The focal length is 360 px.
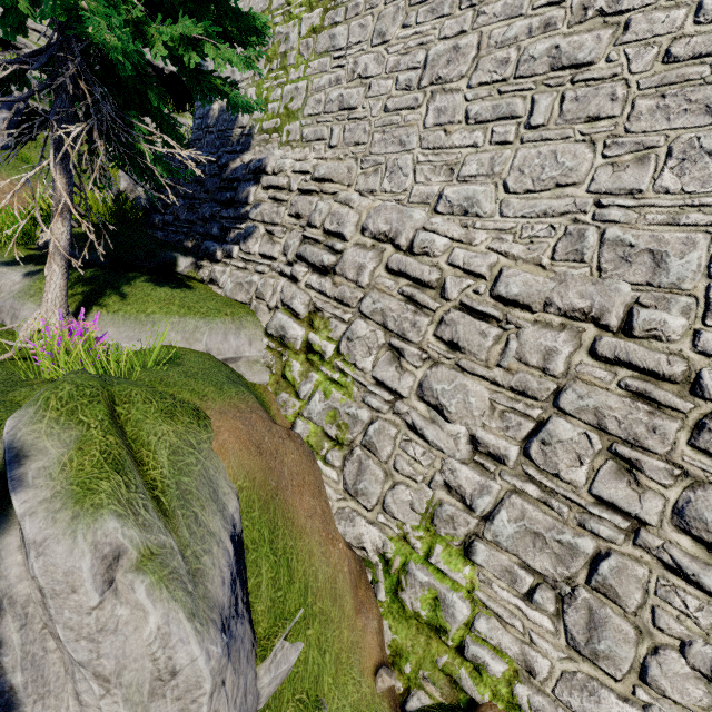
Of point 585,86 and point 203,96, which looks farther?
point 203,96

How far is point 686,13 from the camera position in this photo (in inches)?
132

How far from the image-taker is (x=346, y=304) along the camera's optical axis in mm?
5297

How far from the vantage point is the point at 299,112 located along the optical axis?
6.97 meters

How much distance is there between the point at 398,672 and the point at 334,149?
25.6ft

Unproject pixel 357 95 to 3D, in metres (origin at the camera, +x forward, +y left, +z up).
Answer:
(6.00, -0.03, 4.40)

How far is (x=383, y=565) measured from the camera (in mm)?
4520

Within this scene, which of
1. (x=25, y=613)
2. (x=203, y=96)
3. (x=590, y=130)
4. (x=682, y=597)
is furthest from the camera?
(x=203, y=96)

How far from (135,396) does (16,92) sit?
16.0m

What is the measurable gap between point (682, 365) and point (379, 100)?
5492mm

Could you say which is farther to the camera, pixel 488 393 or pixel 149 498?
pixel 488 393

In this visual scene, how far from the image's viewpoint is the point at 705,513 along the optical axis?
3043mm

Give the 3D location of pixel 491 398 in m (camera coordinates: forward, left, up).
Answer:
(4.14, -1.57, -0.50)

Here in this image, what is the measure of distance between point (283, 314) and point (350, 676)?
480 centimetres

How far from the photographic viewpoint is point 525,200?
14.1ft

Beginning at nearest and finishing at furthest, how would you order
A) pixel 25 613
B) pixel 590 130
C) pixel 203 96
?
pixel 25 613
pixel 590 130
pixel 203 96

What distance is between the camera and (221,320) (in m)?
5.77

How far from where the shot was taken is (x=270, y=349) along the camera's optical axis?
6168mm

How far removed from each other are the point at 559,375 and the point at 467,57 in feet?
14.3

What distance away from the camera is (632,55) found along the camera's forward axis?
142 inches

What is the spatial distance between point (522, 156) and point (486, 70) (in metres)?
1.32

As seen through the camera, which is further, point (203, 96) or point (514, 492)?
point (203, 96)

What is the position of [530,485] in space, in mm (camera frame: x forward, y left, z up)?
(3842, -1879, -1399)
